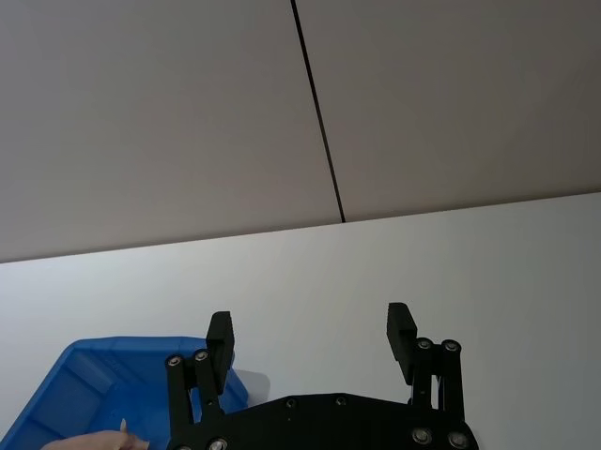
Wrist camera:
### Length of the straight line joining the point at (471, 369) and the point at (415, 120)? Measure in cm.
25.5 centimetres.

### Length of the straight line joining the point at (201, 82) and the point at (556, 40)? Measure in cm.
35.0 centimetres.

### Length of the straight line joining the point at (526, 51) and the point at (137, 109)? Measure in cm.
41.6 centimetres.

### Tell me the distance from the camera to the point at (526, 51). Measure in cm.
34.2 centimetres.

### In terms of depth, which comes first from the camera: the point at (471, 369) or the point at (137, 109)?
The point at (471, 369).

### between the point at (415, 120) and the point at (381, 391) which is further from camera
The point at (415, 120).

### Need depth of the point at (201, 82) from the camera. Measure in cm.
40.6 centimetres.

